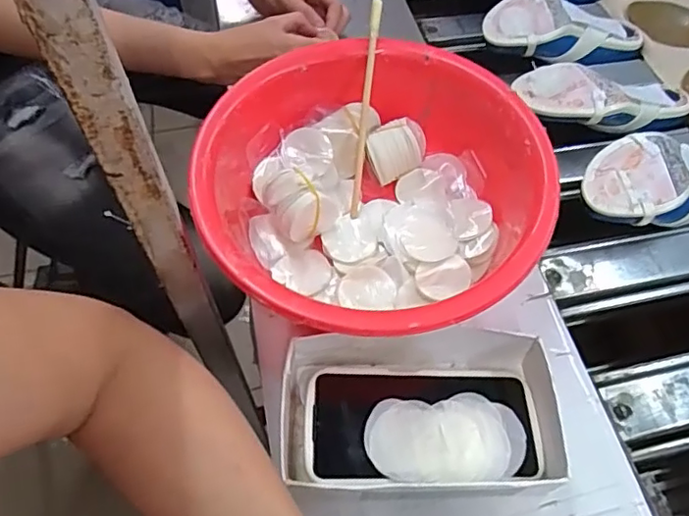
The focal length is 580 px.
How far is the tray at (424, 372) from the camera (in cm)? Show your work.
Edge pixels: (281, 412), (558, 405)
True size ≈ 20.0 cm
Size in the image = sqrt((558 - 281)^2 + (412 - 405)^2) = 277 px
Depth = focal length * true size / size in the image = 580 * 20.0 / 277 = 41.9 cm
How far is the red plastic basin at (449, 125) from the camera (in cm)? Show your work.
Edge pixels: (187, 187), (560, 185)
True size ≈ 31.5 cm
Size in the image = sqrt((560 - 187)^2 + (187 - 185)^2) = 373 px
Depth = focal length * true size / size in the image = 580 * 31.5 / 373 = 49.0 cm
